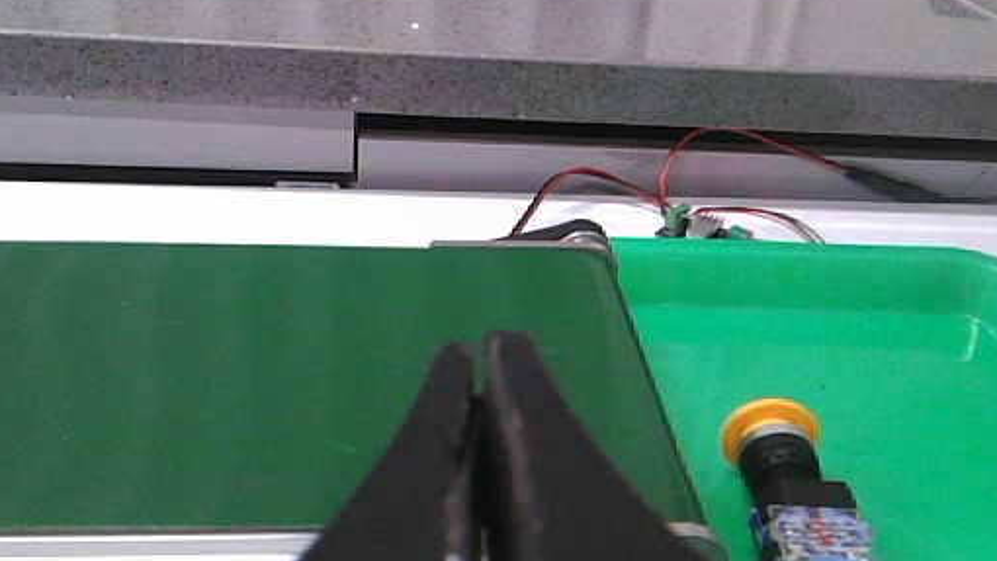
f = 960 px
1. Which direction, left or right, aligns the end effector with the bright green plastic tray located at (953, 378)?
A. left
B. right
B
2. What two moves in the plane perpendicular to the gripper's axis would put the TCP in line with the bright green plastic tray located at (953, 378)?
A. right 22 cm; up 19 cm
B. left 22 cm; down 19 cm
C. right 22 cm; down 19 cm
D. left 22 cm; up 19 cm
C
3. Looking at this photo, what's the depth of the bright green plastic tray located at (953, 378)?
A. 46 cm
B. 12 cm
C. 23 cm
A
